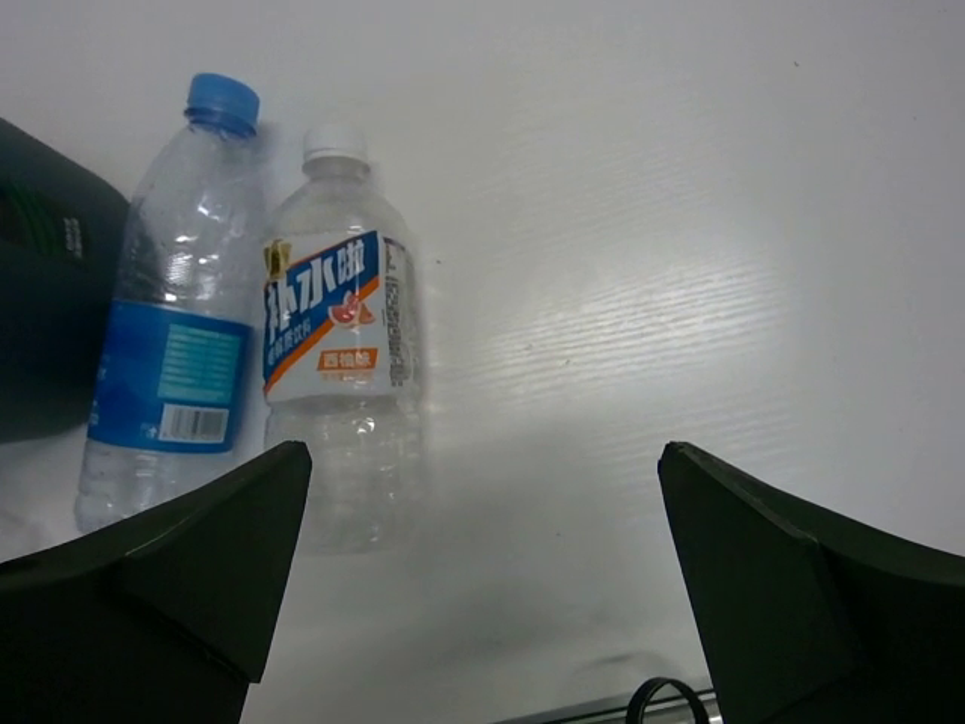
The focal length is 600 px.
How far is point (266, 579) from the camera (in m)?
0.121
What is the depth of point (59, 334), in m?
0.257
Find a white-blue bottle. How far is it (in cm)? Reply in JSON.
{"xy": [166, 414], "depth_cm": 25.9}
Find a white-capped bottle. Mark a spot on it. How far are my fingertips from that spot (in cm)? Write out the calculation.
Where the fingertips would meet: pixel (482, 455), depth ≈ 14.9 cm
White-capped bottle: pixel (343, 391), depth ≈ 25.0 cm
Ahead = object depth − fingertip depth = 25.0 − 14.9 = 10.1 cm
Right of the fingertips ≈ -6.0 cm
Down from the fingertips ≈ -1.2 cm
Straight-line distance = √(ahead² + right² + down²) = √(10.1² + (-6.0)² + (-1.2)²) = 11.8 cm
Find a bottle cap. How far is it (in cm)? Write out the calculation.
Location: (222, 104)
Edges: (217, 127), (231, 79)
Apparent size = √((231 − 217)² + (127 − 79)²) = 50 px
Actual size ≈ 2.4 cm
Depth = focal length × actual size / apparent size = 600 × 2.4 / 50 = 28.8 cm
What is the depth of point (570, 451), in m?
0.304
